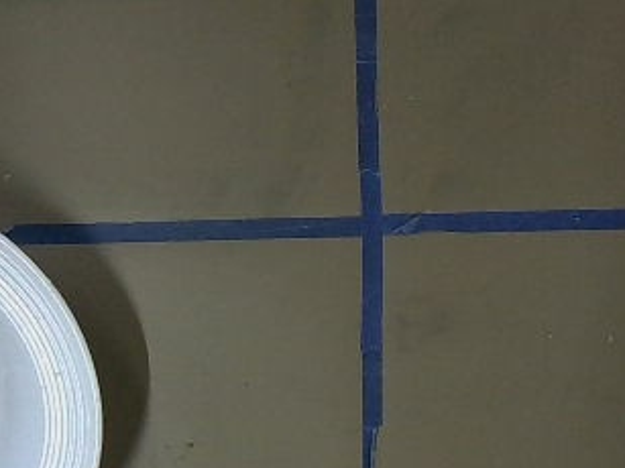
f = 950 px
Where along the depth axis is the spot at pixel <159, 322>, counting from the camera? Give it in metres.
0.473 metres
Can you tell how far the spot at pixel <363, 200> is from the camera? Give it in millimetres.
464 millimetres
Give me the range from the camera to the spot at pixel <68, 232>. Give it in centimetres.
47.0 centimetres
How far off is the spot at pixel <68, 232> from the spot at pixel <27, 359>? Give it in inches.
2.6 inches
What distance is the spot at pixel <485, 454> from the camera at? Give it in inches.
18.7 inches
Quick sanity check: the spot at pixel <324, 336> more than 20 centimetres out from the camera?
yes
